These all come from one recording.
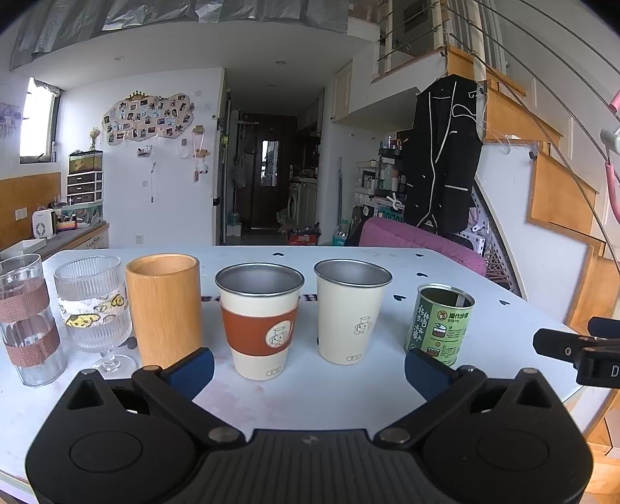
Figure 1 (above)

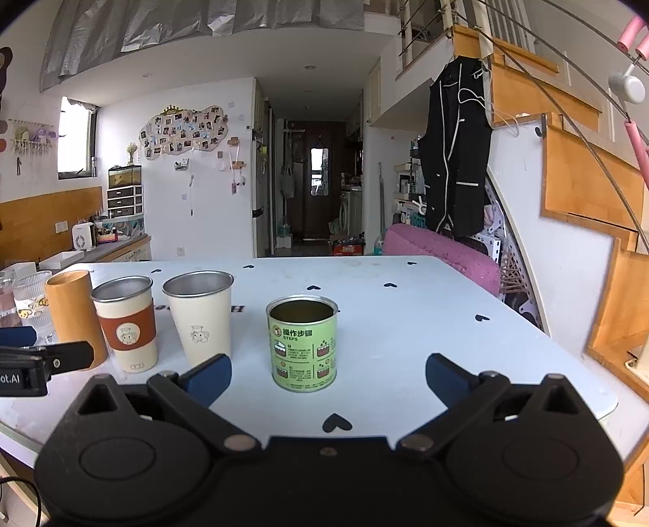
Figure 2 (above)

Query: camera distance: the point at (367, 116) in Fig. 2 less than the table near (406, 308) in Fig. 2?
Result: No
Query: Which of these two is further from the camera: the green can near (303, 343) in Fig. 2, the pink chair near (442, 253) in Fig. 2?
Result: That would be the pink chair.
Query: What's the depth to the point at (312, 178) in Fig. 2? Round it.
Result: Roughly 4.7 m.
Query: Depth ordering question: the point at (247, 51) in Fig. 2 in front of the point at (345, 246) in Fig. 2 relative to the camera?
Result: Yes
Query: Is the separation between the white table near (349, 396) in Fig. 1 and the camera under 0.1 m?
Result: No
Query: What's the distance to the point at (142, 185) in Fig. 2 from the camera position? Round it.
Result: Close to 2.4 m.
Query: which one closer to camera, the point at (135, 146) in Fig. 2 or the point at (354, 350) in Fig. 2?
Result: The point at (354, 350) in Fig. 2, I think.
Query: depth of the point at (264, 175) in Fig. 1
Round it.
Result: Approximately 4.6 m.
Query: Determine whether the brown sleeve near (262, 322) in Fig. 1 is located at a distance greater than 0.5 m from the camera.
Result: No
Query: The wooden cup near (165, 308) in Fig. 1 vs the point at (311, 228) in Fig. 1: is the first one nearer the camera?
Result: Yes
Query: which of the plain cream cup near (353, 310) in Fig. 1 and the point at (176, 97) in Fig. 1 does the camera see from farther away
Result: The point at (176, 97) in Fig. 1 is further.
